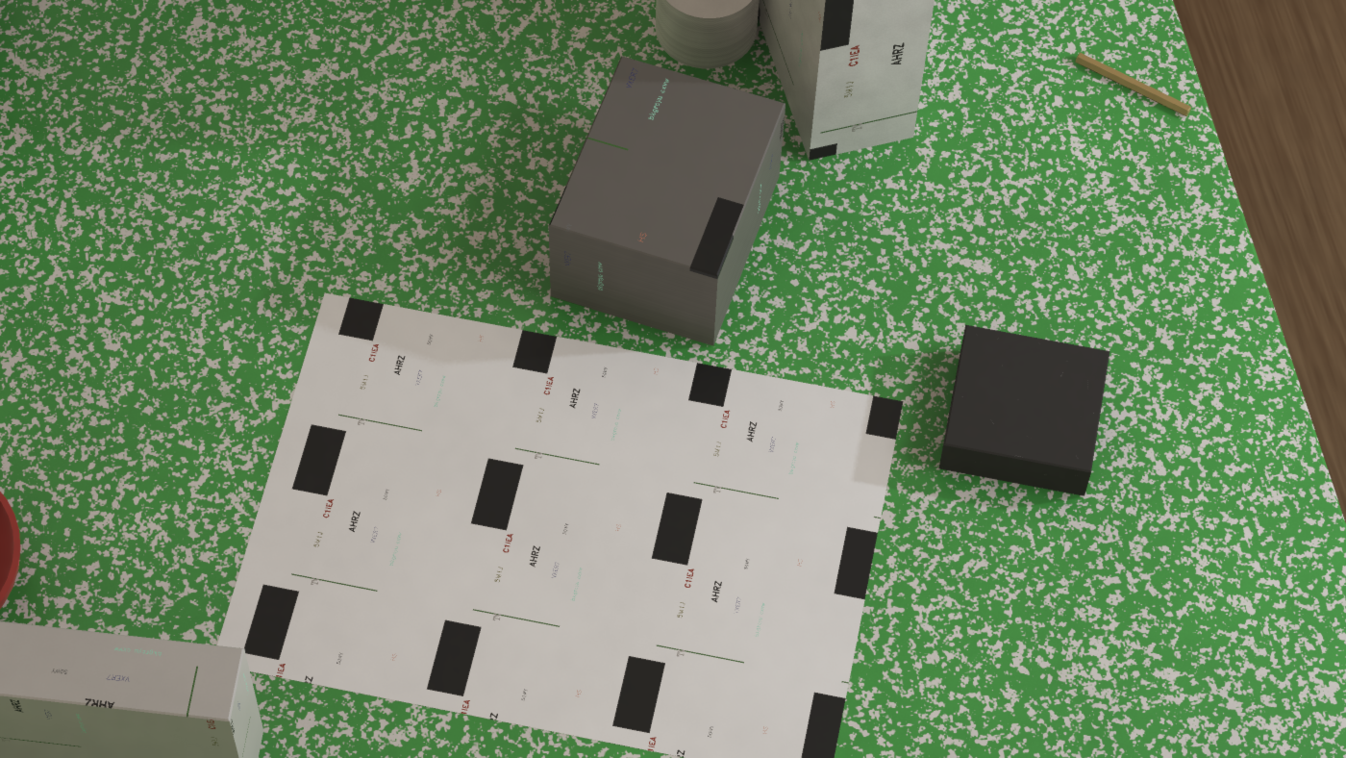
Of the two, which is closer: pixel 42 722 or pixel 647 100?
pixel 42 722

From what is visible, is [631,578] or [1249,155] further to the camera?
[1249,155]

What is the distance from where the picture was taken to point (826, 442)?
5.082ft

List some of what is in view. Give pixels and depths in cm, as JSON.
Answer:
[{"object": "box", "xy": [665, 200], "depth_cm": 153.7}]

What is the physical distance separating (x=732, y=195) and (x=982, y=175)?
16.0 centimetres

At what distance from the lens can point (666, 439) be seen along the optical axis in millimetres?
1548

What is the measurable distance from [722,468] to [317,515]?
19.9 centimetres

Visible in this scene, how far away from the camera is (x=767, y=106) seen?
1566 millimetres

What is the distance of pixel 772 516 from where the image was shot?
1.528 metres

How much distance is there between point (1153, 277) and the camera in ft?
5.252

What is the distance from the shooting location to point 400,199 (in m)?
1.615

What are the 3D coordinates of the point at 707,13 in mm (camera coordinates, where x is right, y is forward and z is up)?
(18, 1622, 189)

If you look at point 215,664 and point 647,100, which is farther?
point 647,100

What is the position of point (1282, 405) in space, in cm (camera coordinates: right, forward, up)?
(30.4, 156.5, -1.3)

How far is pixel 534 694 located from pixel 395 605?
0.081 meters

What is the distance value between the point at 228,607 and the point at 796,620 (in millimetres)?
272

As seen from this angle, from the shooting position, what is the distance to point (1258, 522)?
1532 millimetres

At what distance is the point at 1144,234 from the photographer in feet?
5.294
